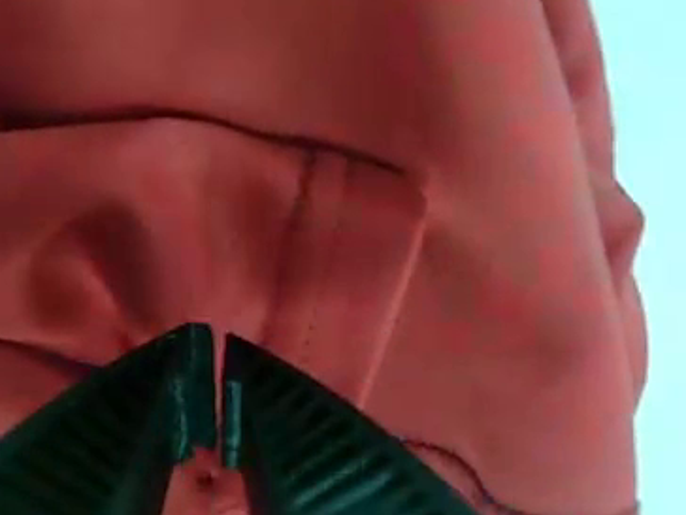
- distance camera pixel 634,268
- around 17.3cm
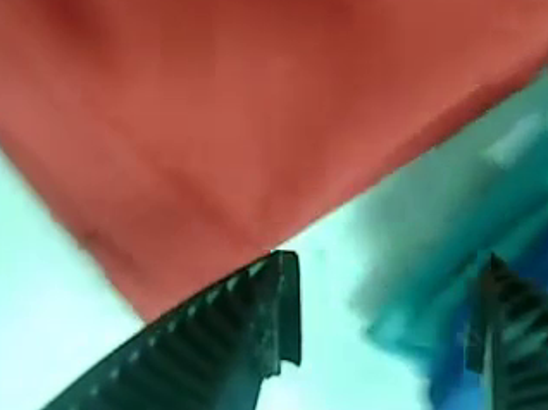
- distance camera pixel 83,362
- around 17.5cm
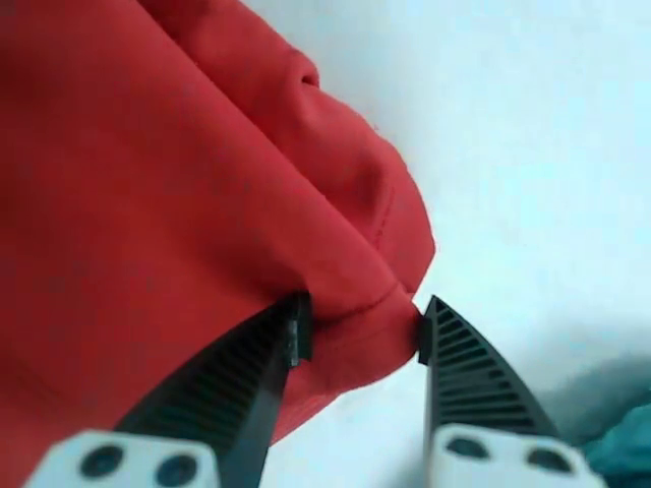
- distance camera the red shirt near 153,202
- around 12.6cm
